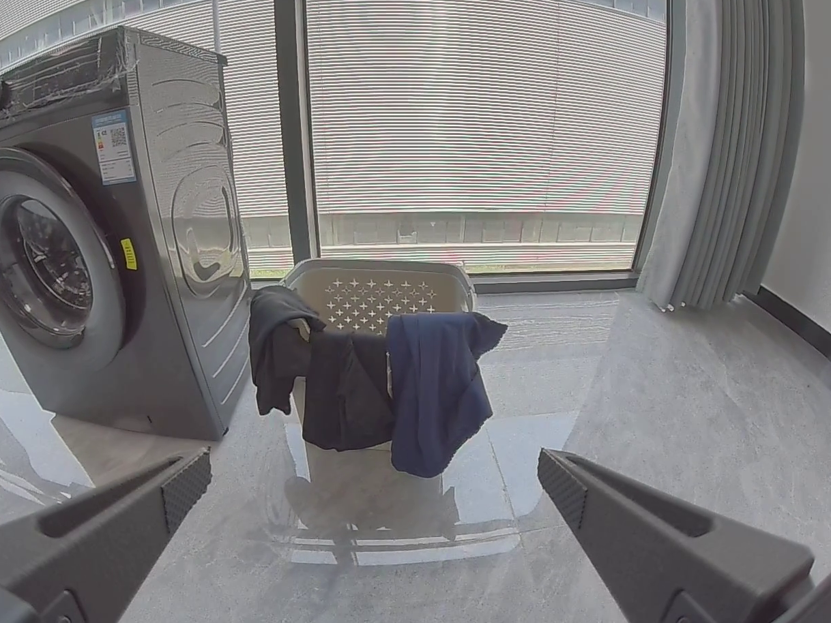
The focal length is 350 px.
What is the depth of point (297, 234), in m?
1.202
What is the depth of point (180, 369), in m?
0.641
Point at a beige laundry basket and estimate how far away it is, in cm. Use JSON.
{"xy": [353, 295], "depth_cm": 85.0}
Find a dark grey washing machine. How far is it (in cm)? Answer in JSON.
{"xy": [89, 164], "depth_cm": 46.9}
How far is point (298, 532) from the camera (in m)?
0.563
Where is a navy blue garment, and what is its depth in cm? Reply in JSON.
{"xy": [439, 397], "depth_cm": 55.8}
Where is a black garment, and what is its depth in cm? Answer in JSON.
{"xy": [348, 404], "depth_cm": 58.5}
